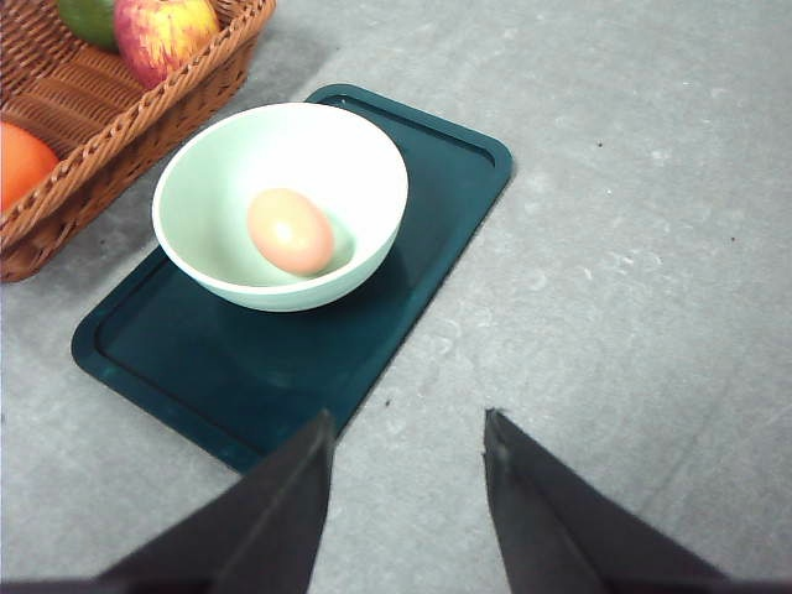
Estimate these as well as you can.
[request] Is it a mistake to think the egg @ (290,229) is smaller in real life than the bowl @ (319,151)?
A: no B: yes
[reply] A
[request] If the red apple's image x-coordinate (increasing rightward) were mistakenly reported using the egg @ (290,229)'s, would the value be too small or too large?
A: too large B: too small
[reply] A
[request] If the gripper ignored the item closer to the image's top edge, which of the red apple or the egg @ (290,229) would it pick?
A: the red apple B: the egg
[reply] B
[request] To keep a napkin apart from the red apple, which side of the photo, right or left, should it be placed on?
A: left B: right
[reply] B
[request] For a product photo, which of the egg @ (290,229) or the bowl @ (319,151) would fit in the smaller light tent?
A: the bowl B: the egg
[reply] B
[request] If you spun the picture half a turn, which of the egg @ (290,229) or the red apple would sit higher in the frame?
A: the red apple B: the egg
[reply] B
